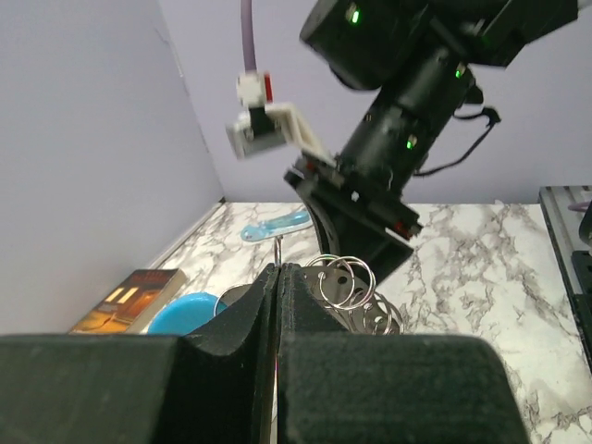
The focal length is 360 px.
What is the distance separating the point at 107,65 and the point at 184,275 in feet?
1.376

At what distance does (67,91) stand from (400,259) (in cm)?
62.8

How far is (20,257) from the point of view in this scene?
550 millimetres

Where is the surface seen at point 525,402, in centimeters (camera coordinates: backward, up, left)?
(-37.8, -18.5, -23.9)

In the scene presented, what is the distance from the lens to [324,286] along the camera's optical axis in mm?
156

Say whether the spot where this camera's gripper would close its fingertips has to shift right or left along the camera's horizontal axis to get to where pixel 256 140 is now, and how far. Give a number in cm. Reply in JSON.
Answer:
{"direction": "left", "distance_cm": 2.1}

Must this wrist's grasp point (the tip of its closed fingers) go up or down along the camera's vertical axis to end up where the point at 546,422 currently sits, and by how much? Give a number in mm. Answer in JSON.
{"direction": "down", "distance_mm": 177}

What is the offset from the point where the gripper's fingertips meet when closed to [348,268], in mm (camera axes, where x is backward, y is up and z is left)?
(-14, 0, -29)

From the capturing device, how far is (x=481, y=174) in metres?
0.730

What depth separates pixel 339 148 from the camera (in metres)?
0.810

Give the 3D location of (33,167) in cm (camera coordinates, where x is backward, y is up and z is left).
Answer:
(-56.3, 9.3, 41.7)

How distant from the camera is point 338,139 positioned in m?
0.800

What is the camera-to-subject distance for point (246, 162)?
0.922m

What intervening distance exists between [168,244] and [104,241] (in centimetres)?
16.3

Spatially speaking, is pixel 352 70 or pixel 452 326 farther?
pixel 452 326

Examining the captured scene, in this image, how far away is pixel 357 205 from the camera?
0.255 m

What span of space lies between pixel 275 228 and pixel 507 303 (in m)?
0.458

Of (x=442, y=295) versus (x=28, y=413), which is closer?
(x=28, y=413)

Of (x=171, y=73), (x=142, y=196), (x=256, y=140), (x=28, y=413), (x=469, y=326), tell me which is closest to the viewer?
(x=28, y=413)

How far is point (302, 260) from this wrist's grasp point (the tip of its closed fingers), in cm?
52.6

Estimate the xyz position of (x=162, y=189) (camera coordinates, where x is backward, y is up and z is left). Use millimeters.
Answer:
(-805, 84, 305)

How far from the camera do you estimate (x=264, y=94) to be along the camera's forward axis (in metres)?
0.227

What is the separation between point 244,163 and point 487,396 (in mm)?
926

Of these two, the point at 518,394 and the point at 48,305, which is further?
the point at 48,305

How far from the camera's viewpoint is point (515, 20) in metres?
0.221

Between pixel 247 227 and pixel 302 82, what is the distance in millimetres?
332

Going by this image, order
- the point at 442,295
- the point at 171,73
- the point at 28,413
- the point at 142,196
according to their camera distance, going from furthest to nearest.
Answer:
the point at 171,73 > the point at 142,196 > the point at 442,295 > the point at 28,413
